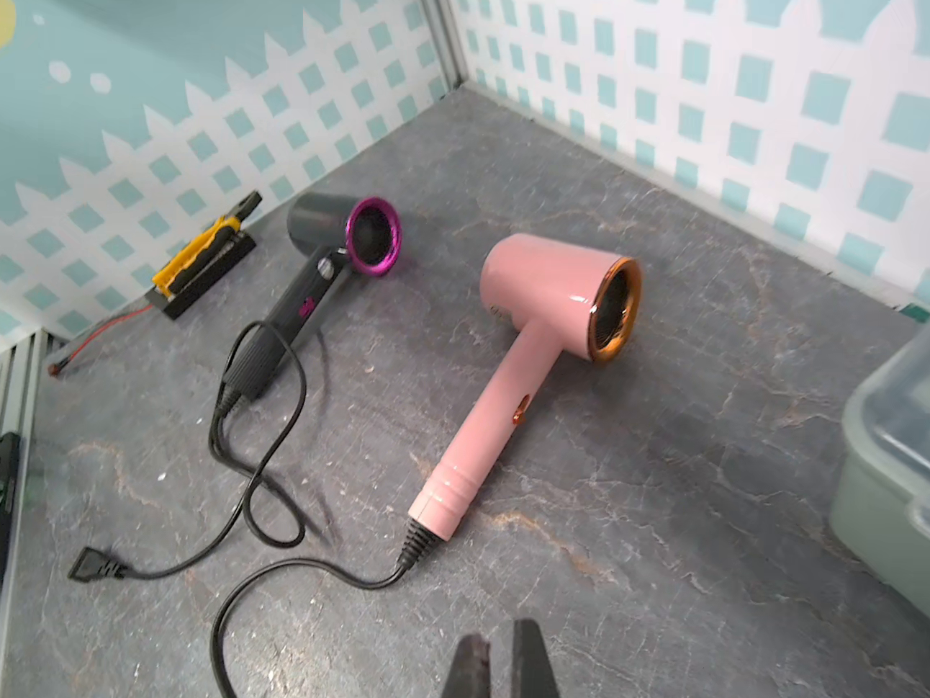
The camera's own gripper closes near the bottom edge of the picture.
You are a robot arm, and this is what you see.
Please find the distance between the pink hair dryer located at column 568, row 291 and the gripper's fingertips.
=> 0.282 m
